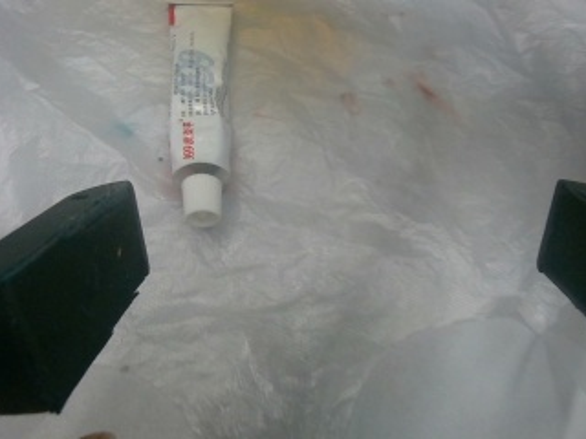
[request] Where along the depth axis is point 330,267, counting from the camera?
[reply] Point 330,267 has a depth from the camera of 15.7 centimetres.
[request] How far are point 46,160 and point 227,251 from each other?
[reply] From point 46,160 to point 227,251 it is 8.3 centimetres.
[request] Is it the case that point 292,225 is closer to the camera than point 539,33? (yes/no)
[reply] yes
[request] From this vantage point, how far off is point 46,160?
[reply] The image puts point 46,160 at a depth of 16.6 centimetres.
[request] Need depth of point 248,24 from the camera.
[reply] In this image, the depth of point 248,24 is roughly 21.4 centimetres.
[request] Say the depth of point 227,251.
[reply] In camera coordinates, point 227,251 has a depth of 15.6 centimetres.
